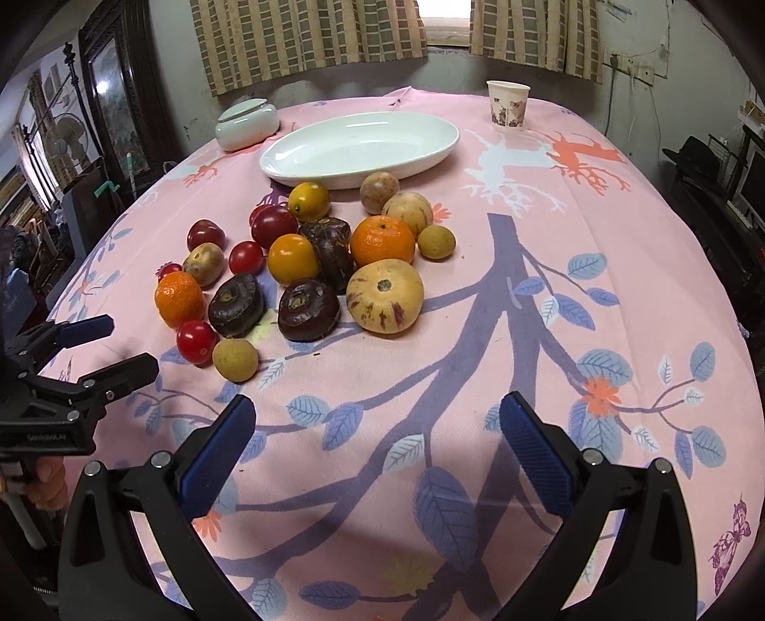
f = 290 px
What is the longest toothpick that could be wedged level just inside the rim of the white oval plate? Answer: approximately 0.241 m
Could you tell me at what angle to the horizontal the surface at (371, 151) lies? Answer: approximately 0 degrees
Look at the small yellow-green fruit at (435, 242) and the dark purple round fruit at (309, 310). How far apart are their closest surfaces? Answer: approximately 0.073 m
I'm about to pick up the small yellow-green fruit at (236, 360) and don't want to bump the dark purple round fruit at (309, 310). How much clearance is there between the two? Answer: approximately 0.020 m
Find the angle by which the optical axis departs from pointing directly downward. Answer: approximately 38 degrees
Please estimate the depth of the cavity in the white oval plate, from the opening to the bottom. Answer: approximately 0.031 m
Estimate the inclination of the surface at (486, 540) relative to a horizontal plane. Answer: approximately 0 degrees
